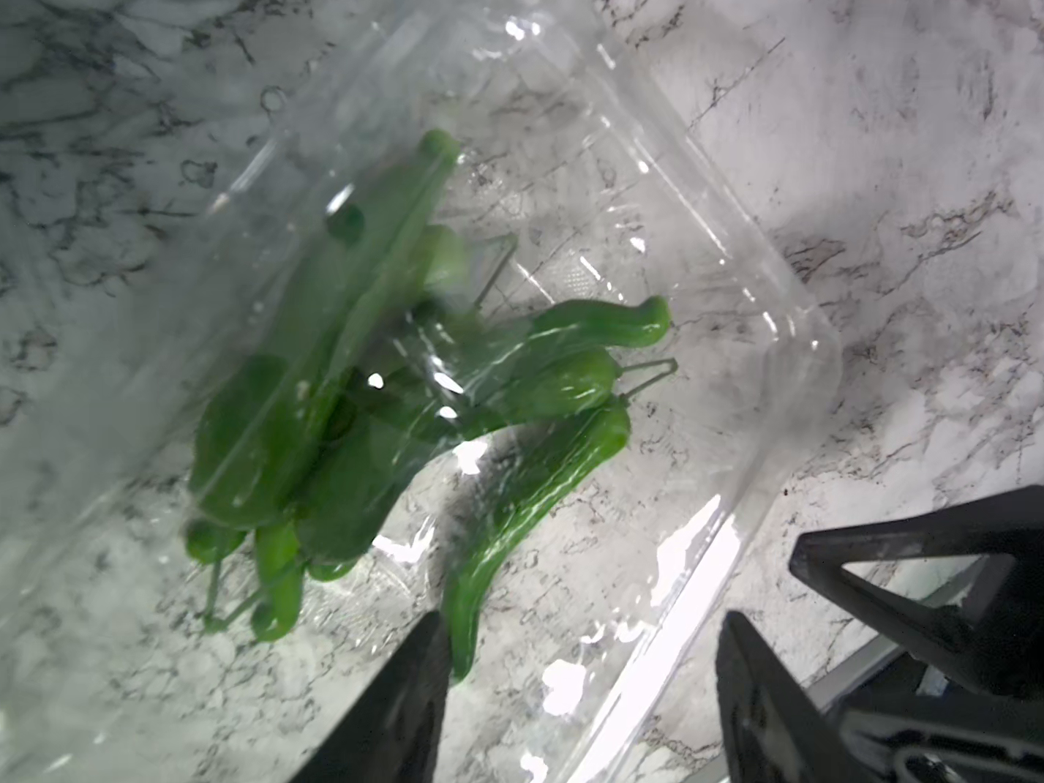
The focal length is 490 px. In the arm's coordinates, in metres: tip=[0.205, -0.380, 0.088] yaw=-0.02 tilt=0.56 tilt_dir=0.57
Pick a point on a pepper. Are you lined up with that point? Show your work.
Pepper: at (266, 417)
Spot straight below the gripper: (467, 486)
Error right in the picture ≈ -0.051 m
Error up in the picture ≈ 0.035 m
Picture right, in the arm's axes = (cos(yaw), sin(yaw)) = (cos(-0.02), sin(-0.02)) = (1.000, -0.020)
Picture up, in the arm's axes = (-sin(yaw), cos(yaw)) = (0.020, 1.000)
Move = error right × picture right + error up × picture up = -0.051 × (1.000, -0.020) + 0.035 × (0.020, 1.000) = (-0.050, 0.036) m
Target = tip + move = (0.205, -0.380) + (-0.050, 0.036) = (0.155, -0.344) m
Length of the move = √((-0.050)² + 0.036²) = 0.062 m
Lined up (within 0.02 m)? 0.062 ≥ 0.02, so no
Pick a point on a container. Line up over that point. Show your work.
Container: at (52, 673)
Spot straight below the gripper: (467, 486)
Error right in the picture ≈ -0.104 m
Error up in the picture ≈ -0.025 m
Picture right, in the arm's axes = (cos(yaw), sin(yaw)) = (cos(-0.02), sin(-0.02)) = (1.000, -0.020)
Picture up, in the arm's axes = (-sin(yaw), cos(yaw)) = (0.020, 1.000)
Move = error right × picture right + error up × picture up = -0.104 × (1.000, -0.020) + (-0.025) × (0.020, 1.000) = (-0.104, -0.023) m
Target = tip + move = (0.205, -0.380) + (-0.104, -0.023) = (0.101, -0.403) m
Length of the move = √((-0.104)² + (-0.023)²) = 0.107 m
Already lined up (within 0.02 m)? 0.107 ≥ 0.02, so no
